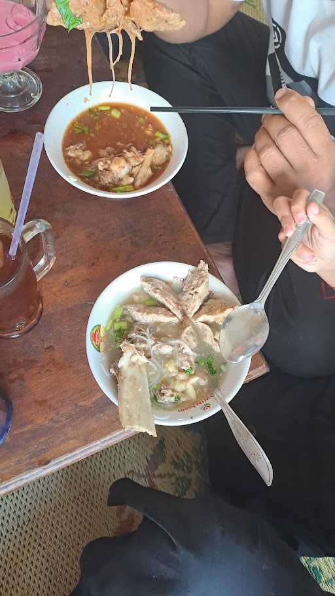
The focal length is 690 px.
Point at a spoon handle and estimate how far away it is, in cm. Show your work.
Location: (290, 247)
Opposite edges: (260, 301), (320, 191)
Size in pixels = sqrt((320 - 260)^2 + (301 - 191)^2) = 125 px
Physical size ≈ 12.6 cm
Depth = focal length * physical size / size in pixels = 690 * 12.6 / 125 = 69.6 cm
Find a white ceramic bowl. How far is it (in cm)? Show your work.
Location: (117, 298)
Opposite edges: (113, 281), (212, 413)
Size in pixels = sqrt((212 - 113)^2 + (413 - 281)^2) = 165 px
Physical size ≈ 16.2 cm
Depth = focal length * physical size / size in pixels = 690 * 16.2 / 165 = 67.7 cm
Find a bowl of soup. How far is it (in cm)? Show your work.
Location: (163, 344)
Opposite edges: (134, 268), (193, 421)
Size in pixels = sqrt((193 - 134)^2 + (421 - 268)^2) = 164 px
Physical size ≈ 16.5 cm
Depth = focal length * physical size / size in pixels = 690 * 16.5 / 164 = 69.4 cm
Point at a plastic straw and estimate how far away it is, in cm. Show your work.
Location: (26, 192)
Opposite edges: (12, 257), (40, 132)
Size in pixels = sqrt((40 - 12)^2 + (257 - 132)^2) = 128 px
Physical size ≈ 11.0 cm
Depth = focal length * physical size / size in pixels = 690 * 11.0 / 128 = 59.3 cm
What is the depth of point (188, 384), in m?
0.68
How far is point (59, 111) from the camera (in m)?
0.79
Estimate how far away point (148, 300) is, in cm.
71.3
